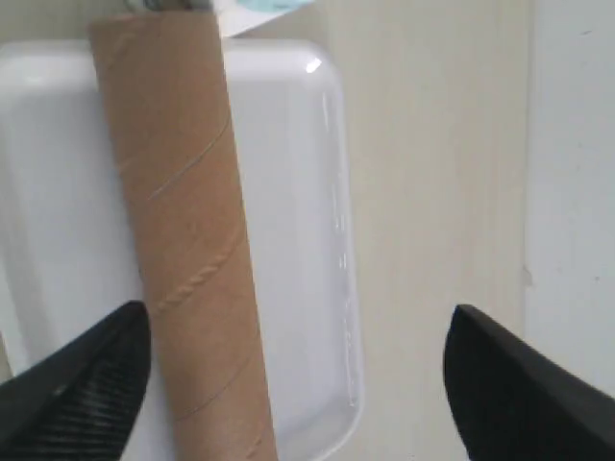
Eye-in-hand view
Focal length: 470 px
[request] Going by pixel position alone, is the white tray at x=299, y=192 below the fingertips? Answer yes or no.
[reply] no
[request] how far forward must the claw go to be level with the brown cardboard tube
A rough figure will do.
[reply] 7 centimetres
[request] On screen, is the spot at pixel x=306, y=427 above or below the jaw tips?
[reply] below
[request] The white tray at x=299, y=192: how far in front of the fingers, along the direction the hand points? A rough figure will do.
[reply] 17 centimetres
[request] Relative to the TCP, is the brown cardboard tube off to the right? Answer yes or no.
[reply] no
